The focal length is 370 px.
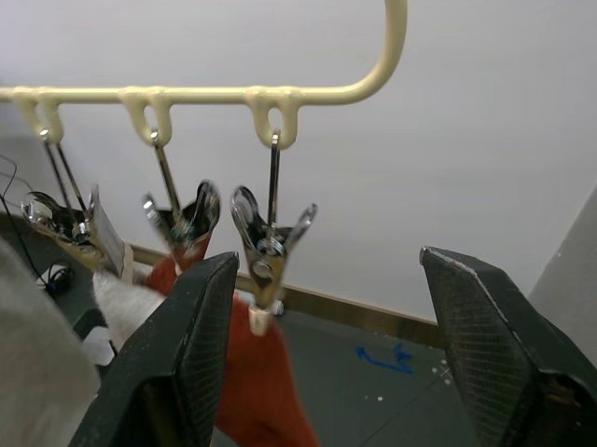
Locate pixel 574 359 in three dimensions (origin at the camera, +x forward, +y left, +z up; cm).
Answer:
(5.9, -4.6, -2.3)

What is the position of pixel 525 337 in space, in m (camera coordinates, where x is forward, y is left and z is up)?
(0.064, -0.040, -0.021)

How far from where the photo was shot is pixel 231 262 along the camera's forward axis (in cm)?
10.1

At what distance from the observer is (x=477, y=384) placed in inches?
2.91

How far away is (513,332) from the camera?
0.214 ft

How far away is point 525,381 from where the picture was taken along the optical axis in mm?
61

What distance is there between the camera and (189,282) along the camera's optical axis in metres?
0.082

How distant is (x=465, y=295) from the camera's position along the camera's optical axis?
0.263 feet

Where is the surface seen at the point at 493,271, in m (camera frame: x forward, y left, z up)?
(0.081, -0.044, -0.011)

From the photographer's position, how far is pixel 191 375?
0.064 m

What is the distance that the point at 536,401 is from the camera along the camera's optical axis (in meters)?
0.060

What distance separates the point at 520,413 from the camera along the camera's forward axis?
0.063 m
